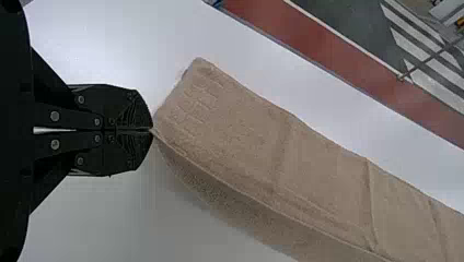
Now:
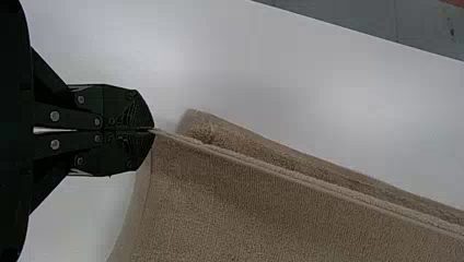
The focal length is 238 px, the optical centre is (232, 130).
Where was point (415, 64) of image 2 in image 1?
[318, 75]
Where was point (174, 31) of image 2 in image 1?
[189, 20]
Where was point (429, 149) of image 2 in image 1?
[323, 113]
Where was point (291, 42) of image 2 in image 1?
[255, 45]
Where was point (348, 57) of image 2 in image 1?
[285, 62]
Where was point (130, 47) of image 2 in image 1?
[163, 20]
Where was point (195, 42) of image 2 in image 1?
[202, 29]
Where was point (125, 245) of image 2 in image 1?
[162, 116]
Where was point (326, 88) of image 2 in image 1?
[273, 73]
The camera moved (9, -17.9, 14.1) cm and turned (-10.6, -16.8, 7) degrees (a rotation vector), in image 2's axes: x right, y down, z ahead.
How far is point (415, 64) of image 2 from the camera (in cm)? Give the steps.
Match in image 1: (318, 75)
Lens distortion: small
Corrected for the turn = (318, 75) rotated by (10.6, 16.8, -7) degrees = (407, -7)
Parallax in y = -7 - 64 = -71 px
Pixels from centre = -7 - 130 = -137 px
Depth = (focal length * move down - pixels from centre * move ahead) / parallax = (238 * (-17.9) - (-137) * 14.1) / (-71) = (-4260.2 - (-1931.7)) / (-71) = -2328.5 / (-71) = 32.8 cm
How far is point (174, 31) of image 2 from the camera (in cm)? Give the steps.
Match in image 1: (189, 20)
Lens distortion: small
Corrected for the turn = (189, 20) rotated by (10.6, 16.8, -7) degrees = (241, -34)
Parallax in x = 241 - 174 = 67 px
Pixels from centre = 241 - 232 = 9 px
Depth = (focal length * move right - pixels from centre * move ahead) / parallax = (238 * 9 - 9 * 14.1) / 67 = (2142 - 126.9) / 67 = 2015.1 / 67 = 30.1 cm
